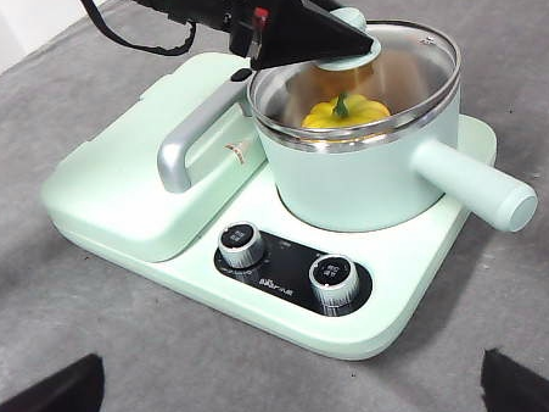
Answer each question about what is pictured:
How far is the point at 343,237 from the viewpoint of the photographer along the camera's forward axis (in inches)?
16.65

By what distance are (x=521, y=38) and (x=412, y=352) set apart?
442 mm

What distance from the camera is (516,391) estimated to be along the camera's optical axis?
100 mm

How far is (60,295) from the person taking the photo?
0.527 meters

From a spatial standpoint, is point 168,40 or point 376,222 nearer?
point 376,222

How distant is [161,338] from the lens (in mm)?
461

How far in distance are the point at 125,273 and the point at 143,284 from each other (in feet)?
0.087

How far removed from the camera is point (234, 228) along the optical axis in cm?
42.7

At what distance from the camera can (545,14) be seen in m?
0.679

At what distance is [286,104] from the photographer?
0.452 meters

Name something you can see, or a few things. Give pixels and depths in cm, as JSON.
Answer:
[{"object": "yellow pumpkin", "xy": [346, 112], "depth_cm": 44.7}, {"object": "steamer", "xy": [362, 179], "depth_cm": 38.2}, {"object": "lid", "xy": [408, 62], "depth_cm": 43.0}]

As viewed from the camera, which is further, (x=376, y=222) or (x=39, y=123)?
(x=39, y=123)

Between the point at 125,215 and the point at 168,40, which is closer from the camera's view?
the point at 125,215

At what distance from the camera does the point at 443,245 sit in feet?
1.317

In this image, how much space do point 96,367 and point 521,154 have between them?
488 millimetres

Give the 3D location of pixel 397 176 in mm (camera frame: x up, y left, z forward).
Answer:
(21, -86, 383)

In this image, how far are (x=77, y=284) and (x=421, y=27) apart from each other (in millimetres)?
385

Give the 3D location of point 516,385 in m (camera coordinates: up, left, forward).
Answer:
(-0.034, -0.045, 0.100)
